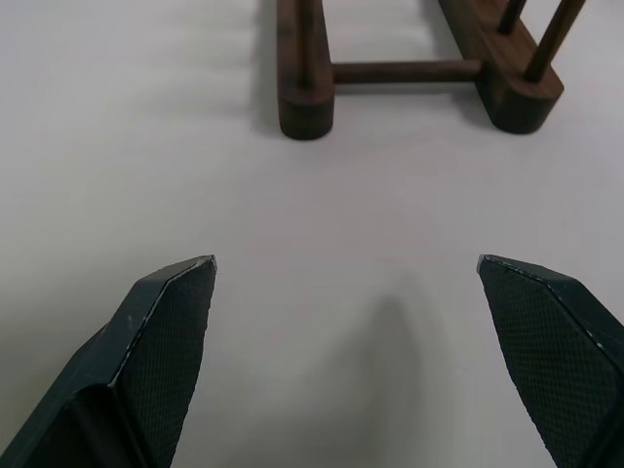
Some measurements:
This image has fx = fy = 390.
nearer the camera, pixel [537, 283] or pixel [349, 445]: pixel [537, 283]
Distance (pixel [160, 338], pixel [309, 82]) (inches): 5
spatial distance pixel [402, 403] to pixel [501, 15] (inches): 7
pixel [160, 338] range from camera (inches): 3
